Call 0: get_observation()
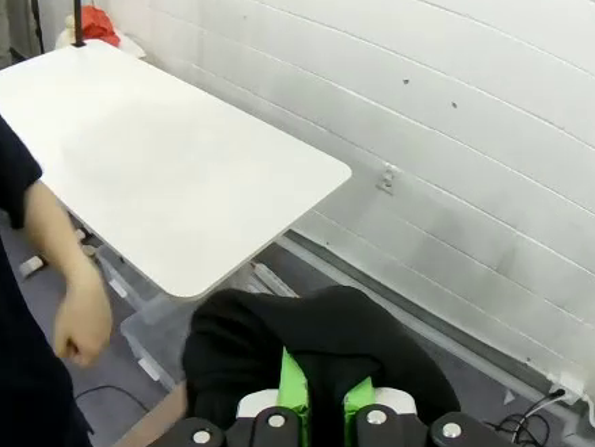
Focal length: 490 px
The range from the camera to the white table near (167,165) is 1.15 meters.
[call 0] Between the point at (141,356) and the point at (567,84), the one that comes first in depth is the point at (567,84).
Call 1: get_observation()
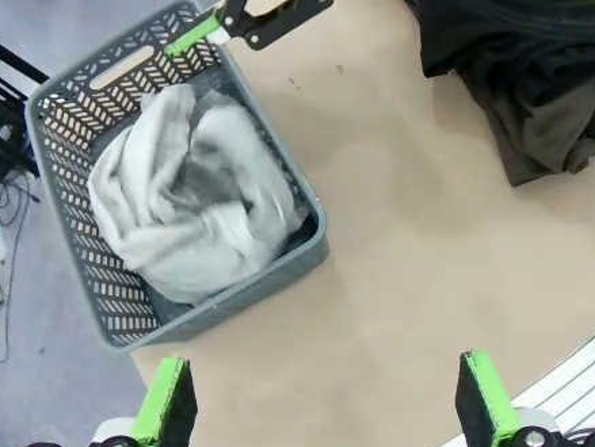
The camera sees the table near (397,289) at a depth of 0.49 meters.
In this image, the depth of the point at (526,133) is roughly 0.45 meters.
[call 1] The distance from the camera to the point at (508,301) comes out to 0.46 meters.
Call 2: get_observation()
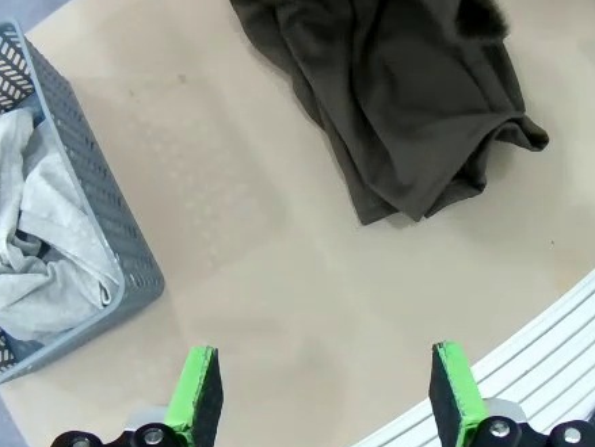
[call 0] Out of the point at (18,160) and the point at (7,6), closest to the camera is the point at (18,160).
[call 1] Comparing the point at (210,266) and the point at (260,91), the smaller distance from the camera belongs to the point at (210,266).
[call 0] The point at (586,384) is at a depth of 1.62 meters.
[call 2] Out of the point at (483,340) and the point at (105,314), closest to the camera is the point at (105,314).
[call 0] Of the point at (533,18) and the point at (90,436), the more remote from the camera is the point at (90,436).
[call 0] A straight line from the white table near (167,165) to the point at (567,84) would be 1.11 meters long.
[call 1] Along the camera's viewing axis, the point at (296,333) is 0.50 meters out.
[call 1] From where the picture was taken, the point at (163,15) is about 0.48 meters away.
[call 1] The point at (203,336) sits 0.51 meters from the camera.
